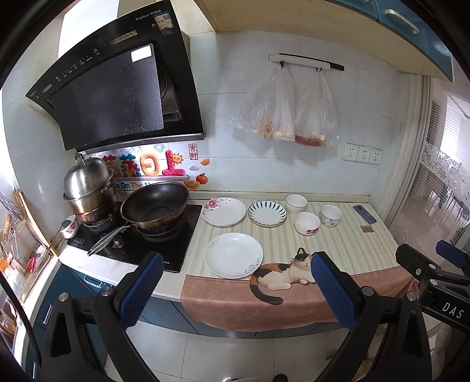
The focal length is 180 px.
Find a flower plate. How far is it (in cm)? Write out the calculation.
Position in the image: (223, 212)
Edges: (201, 212), (246, 212)
Size in the image = 246 - 201 = 45 px
Real size ≈ 21.0 cm
Depth = focal length * real size / size in the image = 180 * 21.0 / 45 = 84.0 cm
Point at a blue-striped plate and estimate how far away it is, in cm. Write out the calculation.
Position in the image: (267, 213)
Edges: (247, 213), (286, 213)
Size in the image = 286 - 247 = 39 px
Real size ≈ 18.3 cm
Depth = focal length * real size / size in the image = 180 * 18.3 / 39 = 84.5 cm
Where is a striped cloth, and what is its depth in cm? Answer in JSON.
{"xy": [352, 247], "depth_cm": 62.7}
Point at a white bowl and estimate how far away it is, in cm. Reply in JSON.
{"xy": [295, 203], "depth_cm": 85.0}
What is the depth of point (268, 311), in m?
0.487
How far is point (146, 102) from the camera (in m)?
0.468
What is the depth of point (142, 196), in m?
0.748
